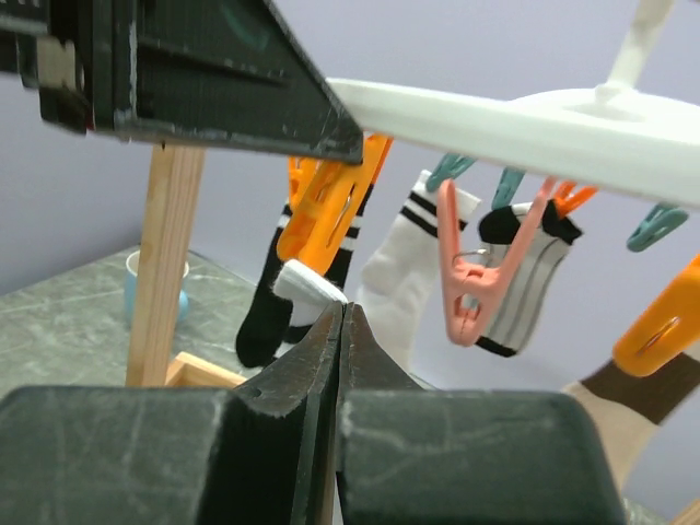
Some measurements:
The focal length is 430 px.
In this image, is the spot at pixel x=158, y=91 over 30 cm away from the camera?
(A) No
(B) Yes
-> A
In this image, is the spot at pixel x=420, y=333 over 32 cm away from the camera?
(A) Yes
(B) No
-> A
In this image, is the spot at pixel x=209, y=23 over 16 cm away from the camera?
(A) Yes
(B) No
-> B
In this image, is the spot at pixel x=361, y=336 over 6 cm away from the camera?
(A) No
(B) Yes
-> B
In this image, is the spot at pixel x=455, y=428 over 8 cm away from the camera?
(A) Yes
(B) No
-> B
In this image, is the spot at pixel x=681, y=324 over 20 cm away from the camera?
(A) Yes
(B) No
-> B
